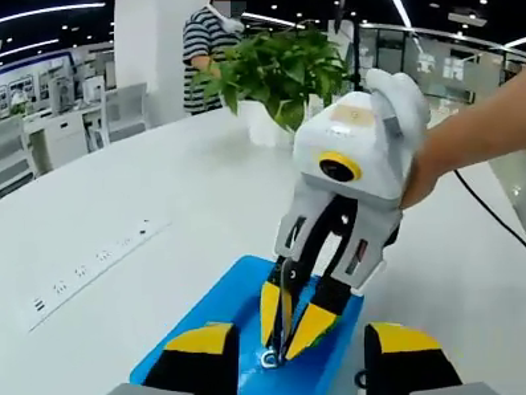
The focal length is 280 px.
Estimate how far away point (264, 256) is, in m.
0.347
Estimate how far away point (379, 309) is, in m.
0.270
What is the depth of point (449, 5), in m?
3.685
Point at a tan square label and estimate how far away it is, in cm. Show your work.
Pixel: (351, 115)
Endpoints: (333, 112), (374, 119)
Span in pixels = sqrt((374 - 333)^2 + (119 - 112)^2) = 42 px
Actual span: about 2.4 cm
Depth = focal length * actual span / span in pixels = 280 * 2.4 / 42 = 16.0 cm
